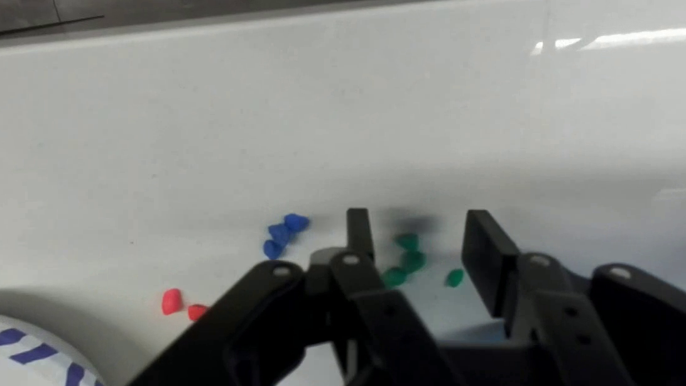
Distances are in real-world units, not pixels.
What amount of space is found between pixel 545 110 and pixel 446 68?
4.0 centimetres

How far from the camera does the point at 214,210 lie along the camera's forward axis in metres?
0.181

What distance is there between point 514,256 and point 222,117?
0.108 meters

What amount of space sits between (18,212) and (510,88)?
0.633ft

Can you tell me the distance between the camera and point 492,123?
0.170 metres

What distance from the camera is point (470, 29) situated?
0.514ft

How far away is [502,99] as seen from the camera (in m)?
0.167

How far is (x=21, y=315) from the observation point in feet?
0.653

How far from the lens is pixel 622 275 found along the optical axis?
11.8 centimetres

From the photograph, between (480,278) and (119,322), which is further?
(119,322)

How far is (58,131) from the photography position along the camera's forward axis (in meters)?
0.166

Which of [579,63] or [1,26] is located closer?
[579,63]

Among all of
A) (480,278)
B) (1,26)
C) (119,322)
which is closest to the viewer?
(480,278)

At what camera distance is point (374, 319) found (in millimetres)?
93

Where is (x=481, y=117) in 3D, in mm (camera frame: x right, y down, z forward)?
(50, -28, 169)

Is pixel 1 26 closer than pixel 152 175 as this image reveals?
No

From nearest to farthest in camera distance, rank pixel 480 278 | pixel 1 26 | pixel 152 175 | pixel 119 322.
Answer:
pixel 480 278, pixel 152 175, pixel 119 322, pixel 1 26

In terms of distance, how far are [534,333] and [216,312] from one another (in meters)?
0.069

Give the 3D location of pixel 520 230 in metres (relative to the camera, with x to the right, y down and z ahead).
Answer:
(0.072, 0.015, 0.190)

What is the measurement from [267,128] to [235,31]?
0.035 m

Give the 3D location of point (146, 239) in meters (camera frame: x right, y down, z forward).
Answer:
(-0.080, 0.019, 0.185)

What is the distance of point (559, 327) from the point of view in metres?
0.093

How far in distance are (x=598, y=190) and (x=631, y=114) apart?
31 mm
